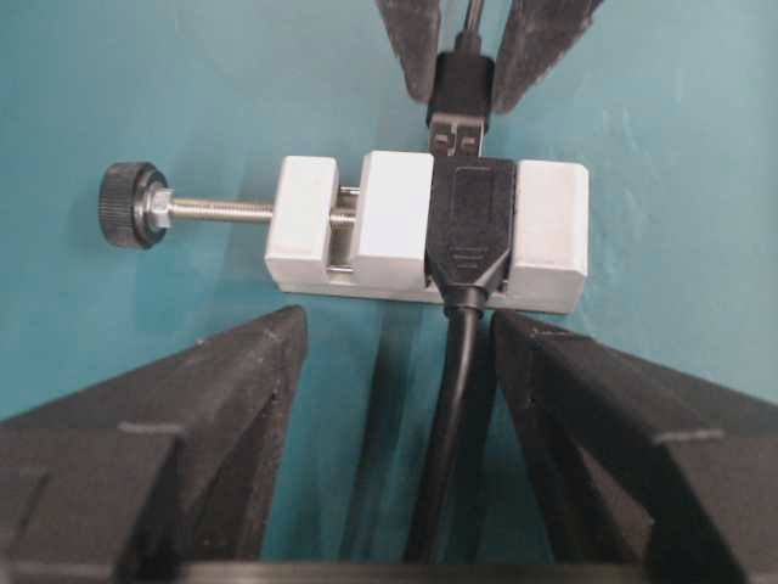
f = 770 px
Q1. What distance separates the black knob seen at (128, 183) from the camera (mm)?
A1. approx. 167 mm

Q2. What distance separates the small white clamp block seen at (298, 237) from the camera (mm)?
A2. approx. 164 mm

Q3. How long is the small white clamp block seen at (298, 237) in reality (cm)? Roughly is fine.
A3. approx. 3 cm

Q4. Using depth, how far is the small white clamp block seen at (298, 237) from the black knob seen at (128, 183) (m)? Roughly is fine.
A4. approx. 0.04 m

